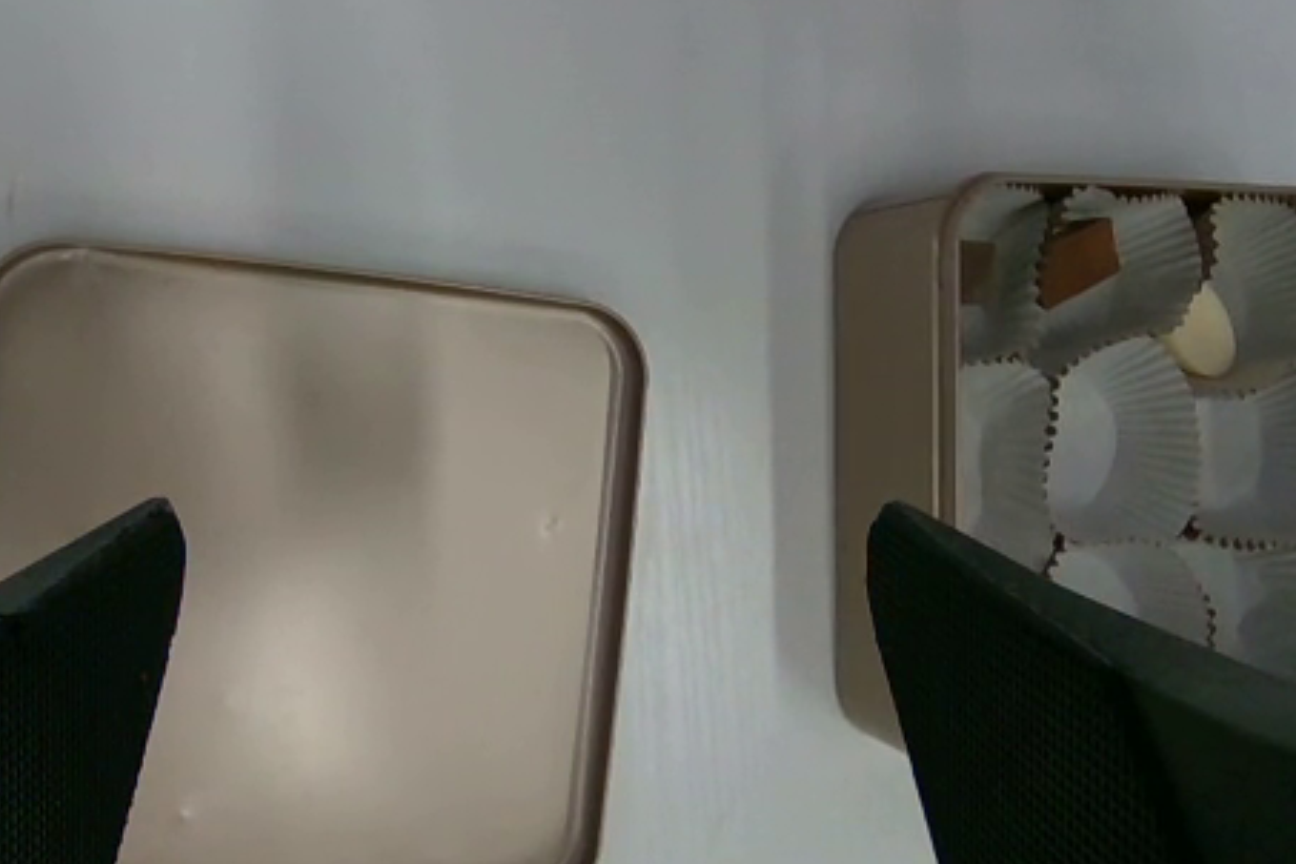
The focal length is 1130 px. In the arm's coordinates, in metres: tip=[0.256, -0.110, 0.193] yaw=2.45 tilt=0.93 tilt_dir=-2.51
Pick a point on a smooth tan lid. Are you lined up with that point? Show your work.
Smooth tan lid: at (396, 462)
Where the gripper would land if lowered straight down: (333, 467)
Gap right in the image ~ 0.018 m
Gap up in the image ~ 0.002 m
Image right, in the arm's axes = (cos(yaw), sin(yaw)) = (cos(2.45), sin(2.45)) = (-0.770, 0.638)
Image up, in the arm's axes = (-sin(yaw), cos(yaw)) = (-0.638, -0.770)
Move = gap right * image right + gap up * image up = 0.018 * (-0.770, 0.638) + 0.002 * (-0.638, -0.770) = (-0.015, 0.010) m
Goal = tip + move = (0.256, -0.110) + (-0.015, 0.010) = (0.241, -0.100) m
Length of the move = sqrt((-0.015)**2 + 0.010**2) = 0.018 m
Lined up (within 0.02 m)? 0.018 < 0.02, so yes
